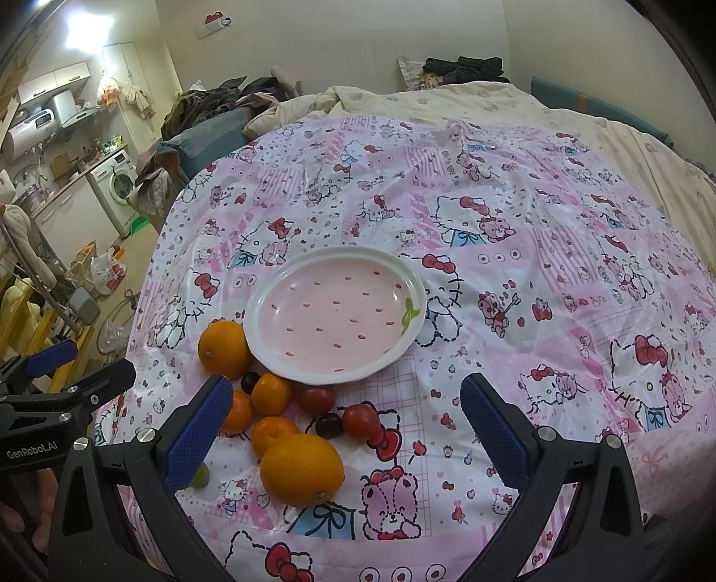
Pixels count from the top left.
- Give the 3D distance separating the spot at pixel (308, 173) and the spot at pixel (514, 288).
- 47.5 centimetres
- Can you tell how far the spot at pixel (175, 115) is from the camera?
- 66.6 centimetres
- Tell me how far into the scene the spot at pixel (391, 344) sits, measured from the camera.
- 26.3 centimetres
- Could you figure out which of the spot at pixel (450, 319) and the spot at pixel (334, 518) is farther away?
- The spot at pixel (450, 319)
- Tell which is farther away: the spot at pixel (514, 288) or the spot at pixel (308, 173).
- The spot at pixel (308, 173)
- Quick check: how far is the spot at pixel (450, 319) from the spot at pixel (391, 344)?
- 6.9 centimetres
